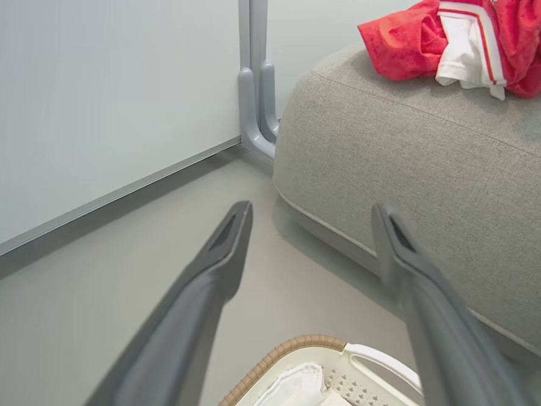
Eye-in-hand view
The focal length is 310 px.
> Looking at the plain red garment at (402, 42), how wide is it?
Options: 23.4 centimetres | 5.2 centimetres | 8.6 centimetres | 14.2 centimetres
8.6 centimetres
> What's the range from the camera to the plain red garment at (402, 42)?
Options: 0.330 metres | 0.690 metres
0.330 metres
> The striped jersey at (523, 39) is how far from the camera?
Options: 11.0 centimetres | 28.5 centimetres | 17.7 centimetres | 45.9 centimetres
28.5 centimetres
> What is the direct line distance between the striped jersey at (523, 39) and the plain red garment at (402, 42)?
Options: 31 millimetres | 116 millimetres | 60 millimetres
116 millimetres
